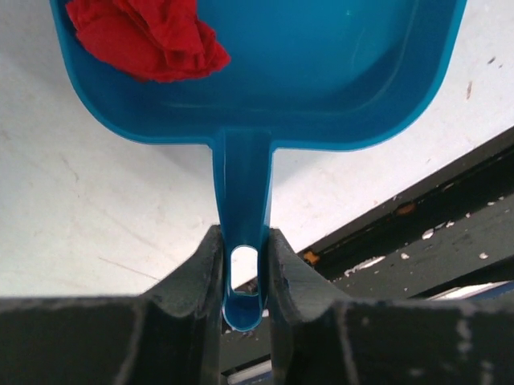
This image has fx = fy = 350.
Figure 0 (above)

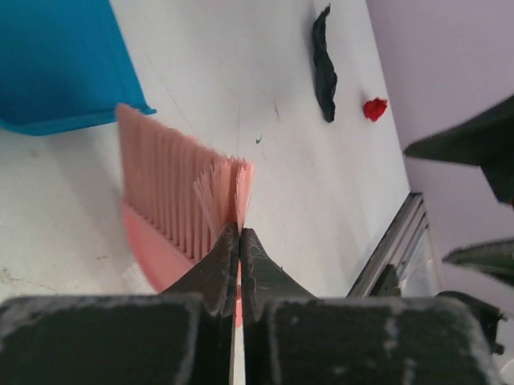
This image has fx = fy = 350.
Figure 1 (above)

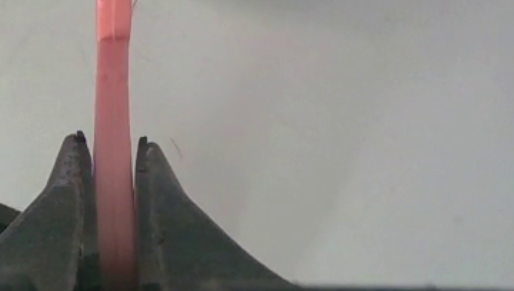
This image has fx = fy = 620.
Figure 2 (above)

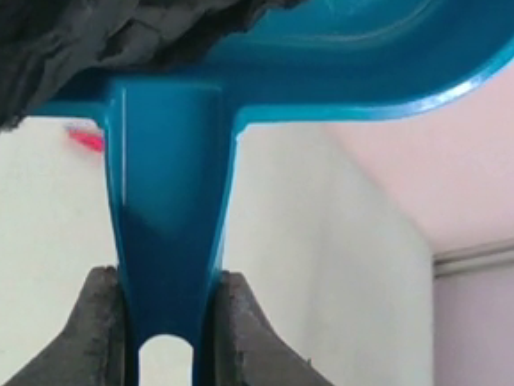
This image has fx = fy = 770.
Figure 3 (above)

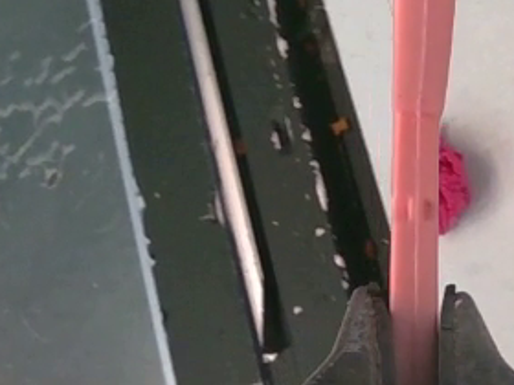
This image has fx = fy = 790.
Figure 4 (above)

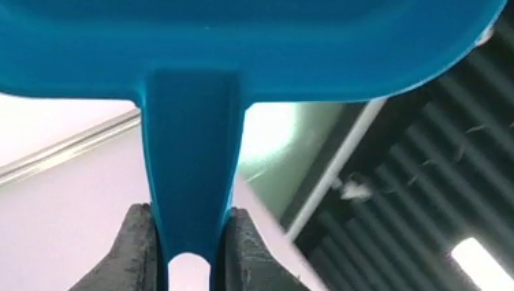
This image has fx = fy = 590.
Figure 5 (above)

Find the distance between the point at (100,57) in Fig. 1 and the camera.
about 22.6 centimetres
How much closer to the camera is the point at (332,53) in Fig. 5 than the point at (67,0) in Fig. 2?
21.8 centimetres
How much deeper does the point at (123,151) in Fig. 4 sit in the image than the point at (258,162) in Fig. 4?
about 6.5 centimetres
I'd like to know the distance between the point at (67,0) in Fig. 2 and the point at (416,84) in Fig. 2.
about 19.7 centimetres
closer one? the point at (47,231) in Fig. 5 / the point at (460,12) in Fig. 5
the point at (460,12) in Fig. 5
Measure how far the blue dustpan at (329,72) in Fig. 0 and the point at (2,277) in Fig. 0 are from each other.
about 25.1 centimetres
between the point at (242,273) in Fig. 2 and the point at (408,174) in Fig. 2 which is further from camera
the point at (408,174) in Fig. 2
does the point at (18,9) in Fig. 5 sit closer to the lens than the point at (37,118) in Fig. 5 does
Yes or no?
yes
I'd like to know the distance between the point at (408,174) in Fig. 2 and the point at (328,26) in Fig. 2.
about 9.0 centimetres
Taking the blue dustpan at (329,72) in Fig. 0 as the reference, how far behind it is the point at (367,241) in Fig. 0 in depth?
about 5.7 centimetres
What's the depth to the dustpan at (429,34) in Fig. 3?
about 12.7 centimetres
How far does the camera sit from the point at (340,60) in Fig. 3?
about 12.6 centimetres
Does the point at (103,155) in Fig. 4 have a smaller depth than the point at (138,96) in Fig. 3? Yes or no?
no
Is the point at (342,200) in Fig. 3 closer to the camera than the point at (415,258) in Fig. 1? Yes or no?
no
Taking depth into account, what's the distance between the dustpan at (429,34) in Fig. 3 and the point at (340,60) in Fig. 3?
about 1.5 centimetres
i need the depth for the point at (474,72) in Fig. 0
about 12.6 centimetres
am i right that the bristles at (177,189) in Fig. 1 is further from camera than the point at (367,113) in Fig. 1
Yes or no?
no
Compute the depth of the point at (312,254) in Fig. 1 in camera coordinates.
about 41.2 centimetres
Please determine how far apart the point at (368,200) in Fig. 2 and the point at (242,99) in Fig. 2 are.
about 8.8 centimetres
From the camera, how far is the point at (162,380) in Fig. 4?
about 43.3 centimetres
